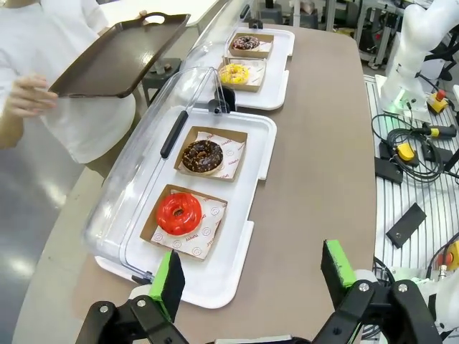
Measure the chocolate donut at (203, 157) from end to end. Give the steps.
Physical size ~ 9.0 cm
Edges: (182, 156), (222, 156)
Size in the image = 222 - 182 = 40 px
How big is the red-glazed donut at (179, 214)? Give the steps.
Physical size ~ 9.0 cm
Edges: (156, 214), (201, 214)
Size in the image = 201 - 156 = 45 px
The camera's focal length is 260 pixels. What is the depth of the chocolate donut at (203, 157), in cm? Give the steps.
Depth = focal length * physical size / size in the image = 260 * 9.0 / 40 = 58.5 cm
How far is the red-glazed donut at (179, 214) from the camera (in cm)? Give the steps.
Depth = focal length * physical size / size in the image = 260 * 9.0 / 45 = 52.0 cm
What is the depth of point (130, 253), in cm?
48.6
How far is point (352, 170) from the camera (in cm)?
56.3
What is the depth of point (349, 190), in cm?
53.7
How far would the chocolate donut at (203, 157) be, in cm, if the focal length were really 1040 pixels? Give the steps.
Depth = focal length * physical size / size in the image = 1040 * 9.0 / 40 = 234.0 cm
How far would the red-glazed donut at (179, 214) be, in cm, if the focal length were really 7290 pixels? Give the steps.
Depth = focal length * physical size / size in the image = 7290 * 9.0 / 45 = 1458.0 cm
